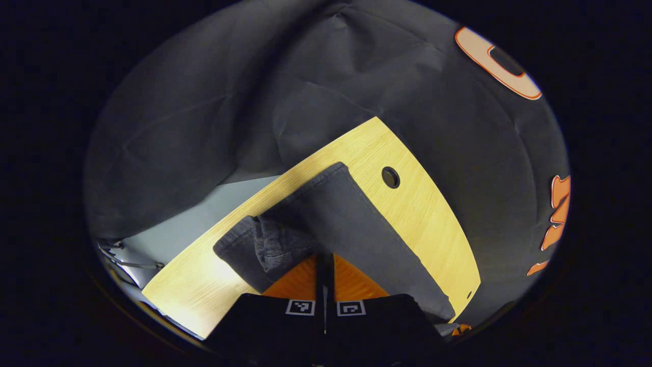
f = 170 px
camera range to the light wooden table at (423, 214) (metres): 0.40
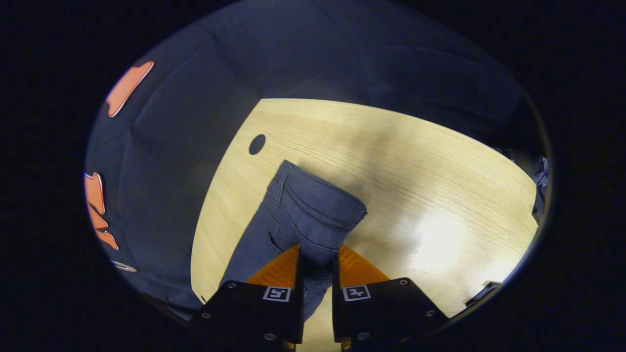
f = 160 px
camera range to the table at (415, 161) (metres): 0.17
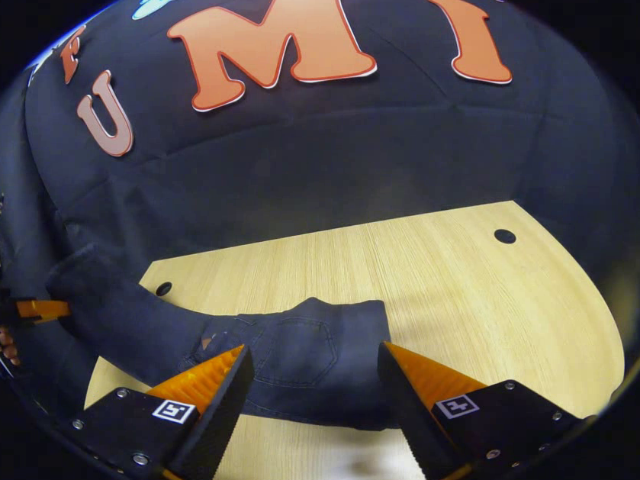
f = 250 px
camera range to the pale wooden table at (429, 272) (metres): 0.41
